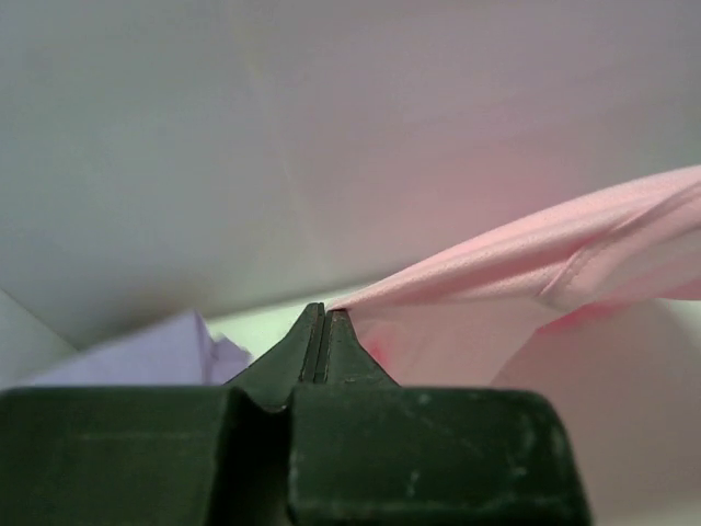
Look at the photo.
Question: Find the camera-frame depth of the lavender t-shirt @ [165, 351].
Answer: Approx. 483 millimeters

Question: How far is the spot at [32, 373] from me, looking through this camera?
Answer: Approx. 531 millimeters

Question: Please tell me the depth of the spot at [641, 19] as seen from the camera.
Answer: Approx. 398 millimeters

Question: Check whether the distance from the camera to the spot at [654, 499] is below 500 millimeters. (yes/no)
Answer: Yes

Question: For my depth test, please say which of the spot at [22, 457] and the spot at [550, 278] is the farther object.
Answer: The spot at [550, 278]

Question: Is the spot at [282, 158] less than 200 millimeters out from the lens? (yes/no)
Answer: No

